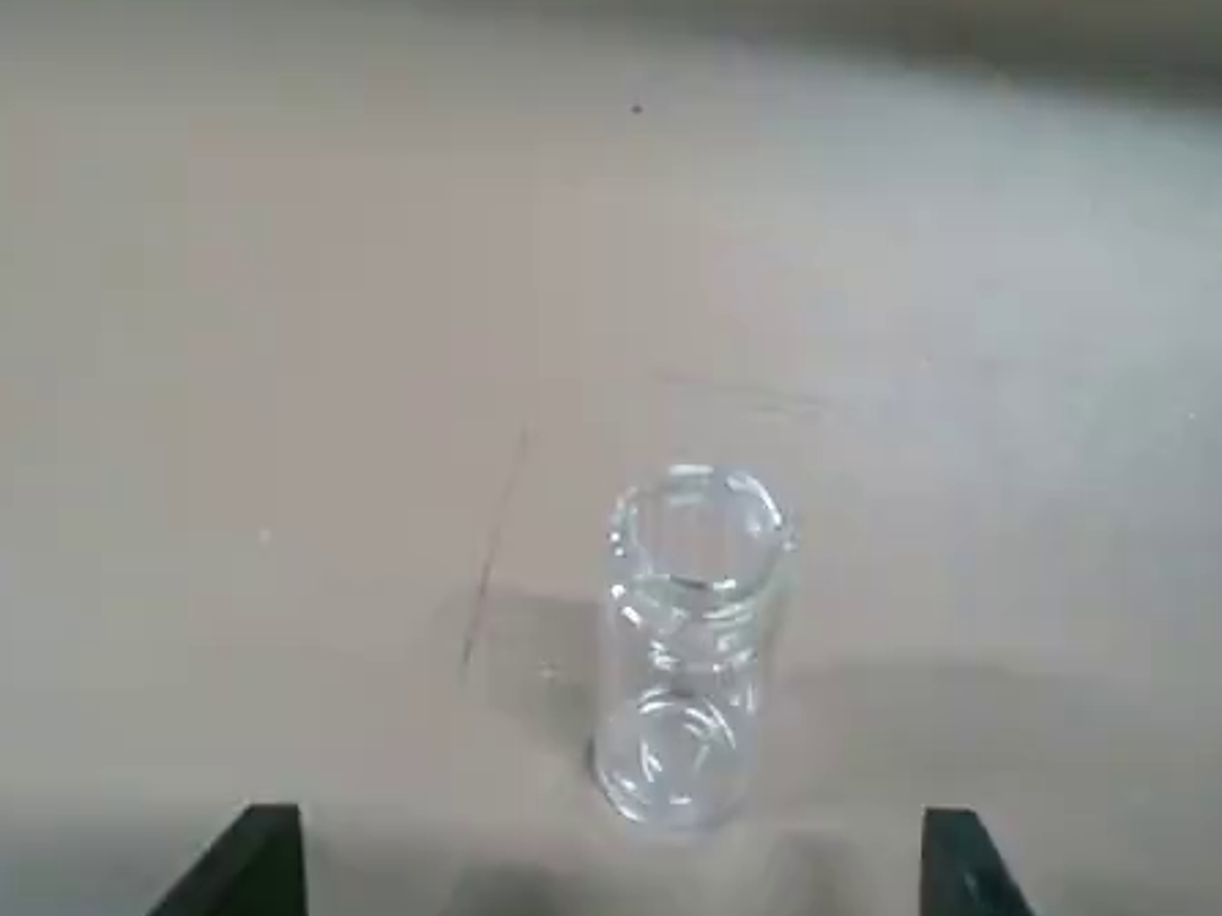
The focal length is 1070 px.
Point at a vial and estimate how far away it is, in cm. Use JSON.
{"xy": [703, 540], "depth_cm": 17.5}
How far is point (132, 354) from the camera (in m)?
0.252
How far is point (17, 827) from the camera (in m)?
0.180
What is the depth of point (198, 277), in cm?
27.0
